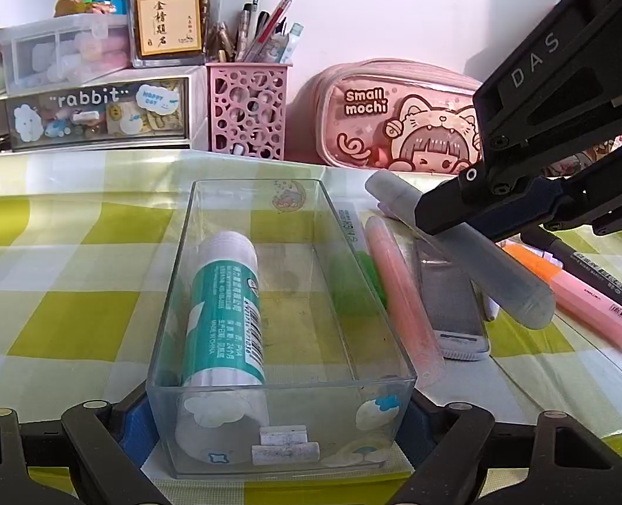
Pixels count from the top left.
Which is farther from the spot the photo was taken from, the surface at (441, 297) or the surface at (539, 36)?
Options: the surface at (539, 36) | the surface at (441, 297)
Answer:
the surface at (441, 297)
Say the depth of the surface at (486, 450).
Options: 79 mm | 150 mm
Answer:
79 mm
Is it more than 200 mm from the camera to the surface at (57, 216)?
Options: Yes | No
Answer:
Yes
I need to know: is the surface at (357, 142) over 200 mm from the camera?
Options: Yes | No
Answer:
Yes
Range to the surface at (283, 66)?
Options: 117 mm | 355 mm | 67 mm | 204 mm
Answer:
355 mm
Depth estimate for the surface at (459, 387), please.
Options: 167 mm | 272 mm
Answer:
167 mm
